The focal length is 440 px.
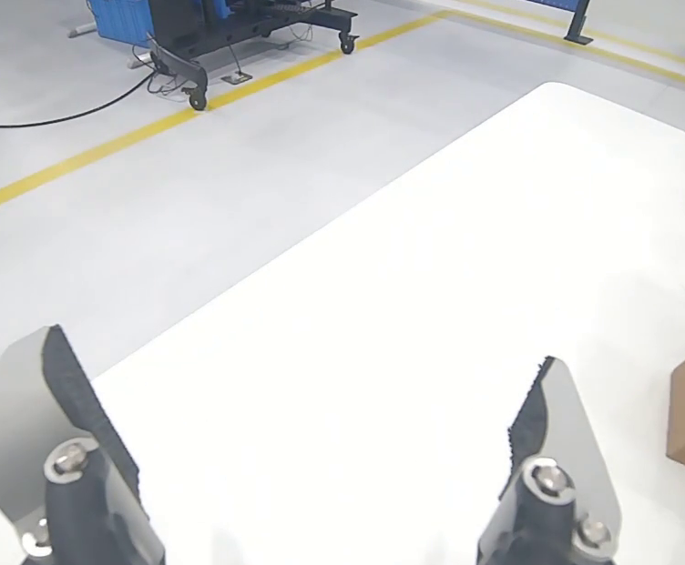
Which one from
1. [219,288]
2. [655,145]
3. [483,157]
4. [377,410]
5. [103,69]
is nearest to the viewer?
[377,410]

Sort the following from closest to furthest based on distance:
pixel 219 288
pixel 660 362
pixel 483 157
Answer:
pixel 660 362
pixel 483 157
pixel 219 288

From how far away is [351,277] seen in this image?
37.9 cm

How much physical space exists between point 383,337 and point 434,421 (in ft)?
0.250

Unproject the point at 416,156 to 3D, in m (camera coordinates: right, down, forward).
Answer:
(0.281, -0.474, 1.749)

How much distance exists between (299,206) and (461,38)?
6.254ft

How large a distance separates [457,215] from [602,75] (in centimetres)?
256.0

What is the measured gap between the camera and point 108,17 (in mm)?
2502

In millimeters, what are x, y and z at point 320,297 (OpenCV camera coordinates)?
(-18, 13, 361)

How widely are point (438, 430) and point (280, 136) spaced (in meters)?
1.697

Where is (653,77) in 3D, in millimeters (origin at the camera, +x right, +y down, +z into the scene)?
(1665, -1097, 2476)

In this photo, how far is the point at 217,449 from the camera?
0.258 meters

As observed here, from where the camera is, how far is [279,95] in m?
2.091

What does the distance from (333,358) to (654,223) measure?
1.272 feet

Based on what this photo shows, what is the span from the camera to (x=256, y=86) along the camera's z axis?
215.1 cm

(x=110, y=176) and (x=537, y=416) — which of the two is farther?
(x=110, y=176)

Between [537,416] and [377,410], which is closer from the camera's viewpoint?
[537,416]

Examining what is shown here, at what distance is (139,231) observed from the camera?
1357mm

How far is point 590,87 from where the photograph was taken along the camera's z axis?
2.309m

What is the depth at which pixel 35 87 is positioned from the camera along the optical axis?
212.0cm

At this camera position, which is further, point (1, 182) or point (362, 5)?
point (362, 5)

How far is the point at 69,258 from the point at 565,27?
3.034 meters

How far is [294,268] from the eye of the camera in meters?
0.382
